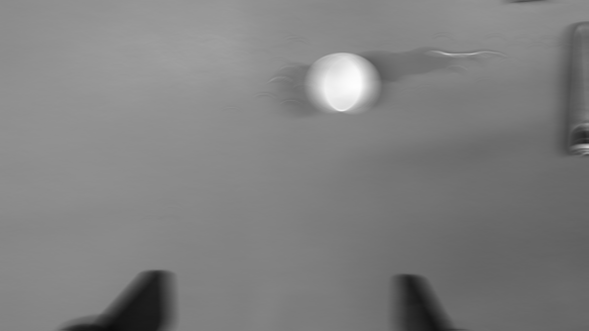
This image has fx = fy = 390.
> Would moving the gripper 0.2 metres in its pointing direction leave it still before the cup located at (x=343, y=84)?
Yep.
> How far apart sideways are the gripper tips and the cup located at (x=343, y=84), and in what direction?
Right by 0.059 metres.
